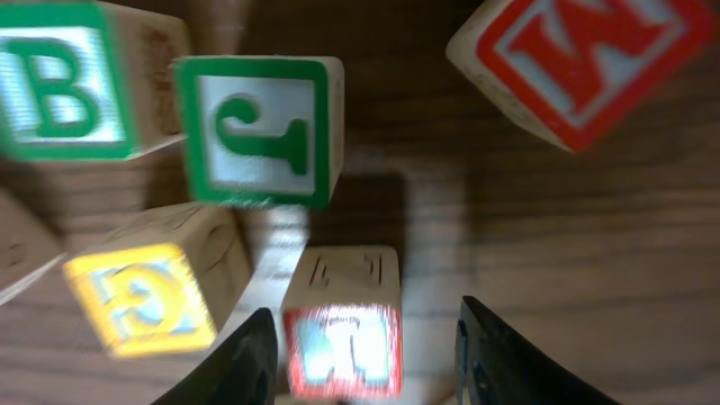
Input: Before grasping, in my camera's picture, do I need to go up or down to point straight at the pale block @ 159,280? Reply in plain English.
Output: I'd say up.
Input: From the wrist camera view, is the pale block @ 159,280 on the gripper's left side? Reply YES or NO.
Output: YES
